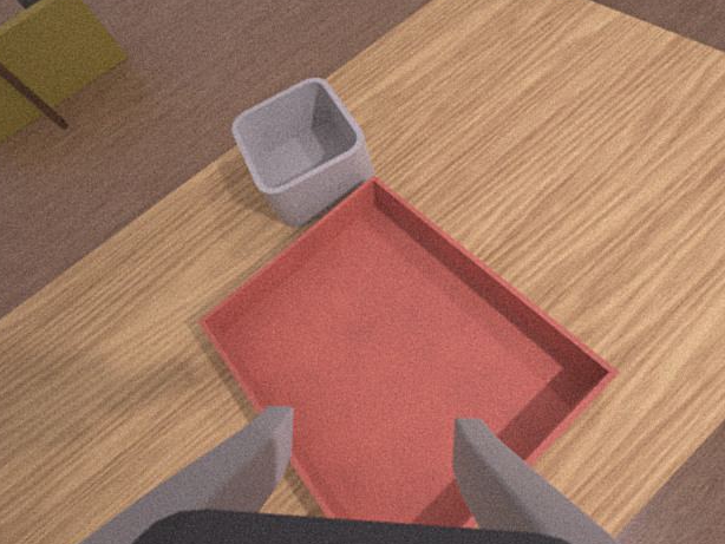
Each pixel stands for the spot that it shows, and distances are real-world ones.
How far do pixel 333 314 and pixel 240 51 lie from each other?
2.006 m

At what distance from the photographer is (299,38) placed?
1.963 m

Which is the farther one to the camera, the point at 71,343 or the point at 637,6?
the point at 637,6

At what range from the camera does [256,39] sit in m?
2.033

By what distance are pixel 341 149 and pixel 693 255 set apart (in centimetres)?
42.0

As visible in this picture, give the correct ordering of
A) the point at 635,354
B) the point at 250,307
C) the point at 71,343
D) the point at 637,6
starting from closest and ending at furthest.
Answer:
the point at 635,354, the point at 250,307, the point at 71,343, the point at 637,6

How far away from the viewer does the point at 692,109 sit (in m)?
0.479

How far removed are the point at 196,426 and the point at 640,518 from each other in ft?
3.310

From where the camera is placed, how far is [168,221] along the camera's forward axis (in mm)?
582

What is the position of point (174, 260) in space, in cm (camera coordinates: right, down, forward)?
(-24.9, -1.6, 54.9)

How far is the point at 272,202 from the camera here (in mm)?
484

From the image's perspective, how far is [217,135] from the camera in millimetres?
1787

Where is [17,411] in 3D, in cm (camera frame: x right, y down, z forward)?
(-41.3, 16.6, 50.0)

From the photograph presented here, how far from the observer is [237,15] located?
85.09 inches

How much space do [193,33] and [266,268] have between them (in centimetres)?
227.2

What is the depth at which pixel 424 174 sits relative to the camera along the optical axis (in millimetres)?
522

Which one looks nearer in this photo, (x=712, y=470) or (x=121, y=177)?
(x=712, y=470)
